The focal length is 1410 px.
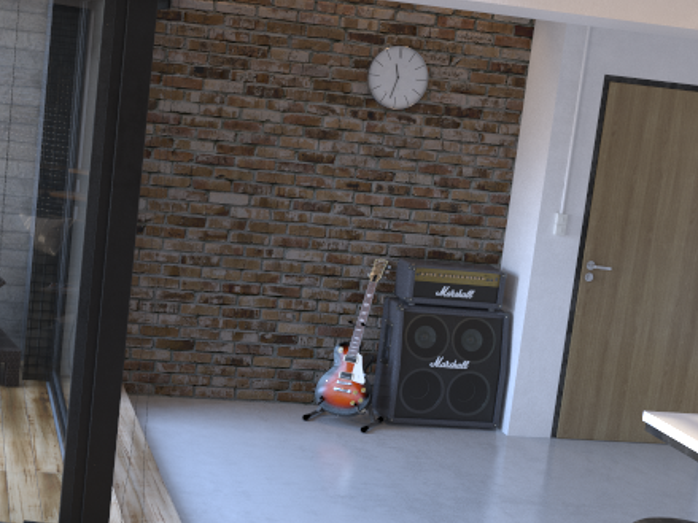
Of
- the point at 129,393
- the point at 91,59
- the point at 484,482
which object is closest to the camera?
the point at 91,59

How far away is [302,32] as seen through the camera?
805 cm

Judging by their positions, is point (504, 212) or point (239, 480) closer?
point (239, 480)

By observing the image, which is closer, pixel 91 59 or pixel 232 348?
pixel 91 59

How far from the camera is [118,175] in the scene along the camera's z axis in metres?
4.83

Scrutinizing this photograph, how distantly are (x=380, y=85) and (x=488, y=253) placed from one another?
1.23 meters

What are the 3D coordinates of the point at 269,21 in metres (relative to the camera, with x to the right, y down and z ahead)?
(-0.45, -1.35, 7.98)

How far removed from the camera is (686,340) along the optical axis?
845 centimetres

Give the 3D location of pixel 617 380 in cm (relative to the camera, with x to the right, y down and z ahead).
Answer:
(158, 71, 838)

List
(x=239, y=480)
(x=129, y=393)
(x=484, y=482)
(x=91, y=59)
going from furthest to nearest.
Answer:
(x=129, y=393), (x=484, y=482), (x=239, y=480), (x=91, y=59)

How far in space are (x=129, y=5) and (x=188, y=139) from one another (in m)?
3.24

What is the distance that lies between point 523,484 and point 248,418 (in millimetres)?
1618

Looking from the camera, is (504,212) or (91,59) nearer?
(91,59)

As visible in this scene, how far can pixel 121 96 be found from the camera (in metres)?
4.79

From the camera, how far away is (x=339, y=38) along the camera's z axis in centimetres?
810

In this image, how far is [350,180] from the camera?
8260 millimetres

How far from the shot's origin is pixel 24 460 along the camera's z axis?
16.5 ft

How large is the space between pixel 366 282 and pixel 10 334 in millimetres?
3666

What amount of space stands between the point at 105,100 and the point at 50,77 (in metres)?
0.21

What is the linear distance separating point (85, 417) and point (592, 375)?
413cm

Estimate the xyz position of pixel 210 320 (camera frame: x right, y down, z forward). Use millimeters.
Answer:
(-806, 343, 8172)

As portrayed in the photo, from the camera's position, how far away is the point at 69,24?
15.8ft

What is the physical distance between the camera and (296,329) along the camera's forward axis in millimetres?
8320
